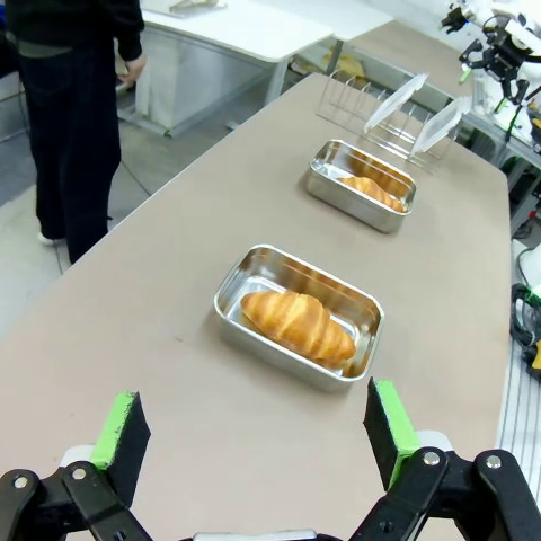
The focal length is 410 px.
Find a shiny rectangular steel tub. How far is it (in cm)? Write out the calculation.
Position in the image: (265, 269)
Edges: (224, 280), (373, 355)
Size in the image = √((373 − 224)² + (355 − 280)²) = 167 px
Physical size ≈ 18.8 cm
Distance = focal length × physical size ÷ size in the image = 410 × 18.8 ÷ 167 = 46.2 cm
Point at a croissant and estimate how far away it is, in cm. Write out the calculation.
Position in the image: (290, 318)
Edges: (246, 295), (354, 349)
Size in the image = √((354 − 246)² + (349 − 295)²) = 121 px
Physical size ≈ 14.3 cm
Distance = focal length × physical size ÷ size in the image = 410 × 14.3 ÷ 121 = 48.5 cm
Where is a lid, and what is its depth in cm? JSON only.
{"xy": [413, 85], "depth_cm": 73.5}
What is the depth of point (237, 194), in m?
0.630
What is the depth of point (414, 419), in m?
0.448
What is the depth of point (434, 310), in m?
0.565
